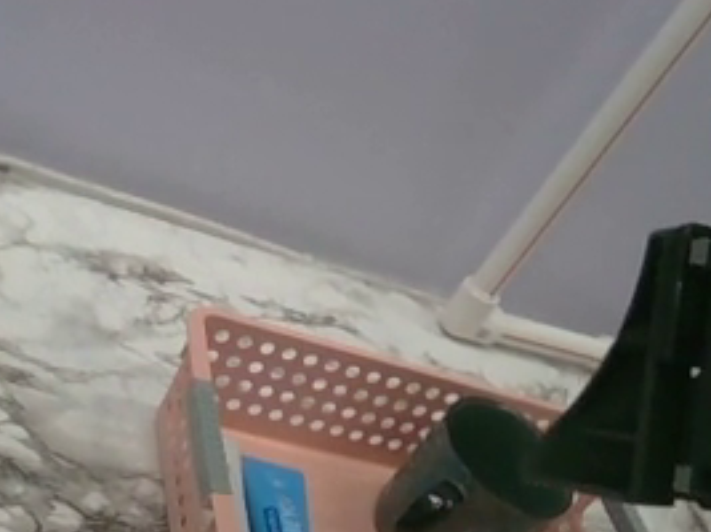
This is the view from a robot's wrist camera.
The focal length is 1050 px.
Question: Which has the larger depth value, the surface at (102, 456) or the surface at (629, 325)?
[A] the surface at (102, 456)
[B] the surface at (629, 325)
Answer: A

Question: Along the viewing direction, how far away is the surface at (25, 38)?
[A] 36cm
[B] 74cm
[C] 18cm
[D] 9cm
Answer: B

Question: How far is the surface at (54, 256) from me, looking through this camera?
[A] 71cm
[B] 111cm
Answer: A

Question: What's the camera depth reading for the surface at (384, 410)?
[A] 47cm
[B] 99cm
[C] 68cm
[D] 32cm
Answer: C

Question: Estimate the camera's range to the surface at (525, 118).
[A] 88cm
[B] 163cm
[C] 47cm
Answer: A

Question: From this vantage point, how far off is the surface at (179, 174)?
[A] 83cm
[B] 177cm
[C] 374cm
[D] 39cm
Answer: A

Question: distance from the surface at (102, 456) to the surface at (179, 174)?
[A] 31cm
[B] 62cm
[C] 125cm
[D] 252cm
Answer: A

